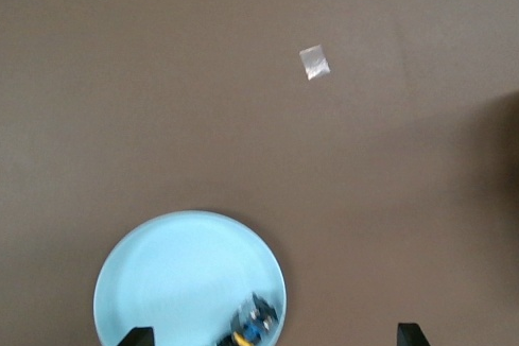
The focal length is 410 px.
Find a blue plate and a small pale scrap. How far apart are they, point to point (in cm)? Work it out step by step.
Blue plate: pixel (169, 291), depth ≈ 42.0 cm
Small pale scrap: pixel (314, 62), depth ≈ 42.5 cm
Offset in the image plane ≈ 27.9 cm
Depth offset = 42.5 − 42.0 = 0.5 cm
Straight-line distance = √(offset in the image plane² + depth offset²) = √(27.9² + 0.5²) = 27.9 cm
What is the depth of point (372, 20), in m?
0.430
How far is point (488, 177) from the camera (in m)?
0.466
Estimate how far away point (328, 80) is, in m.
0.429
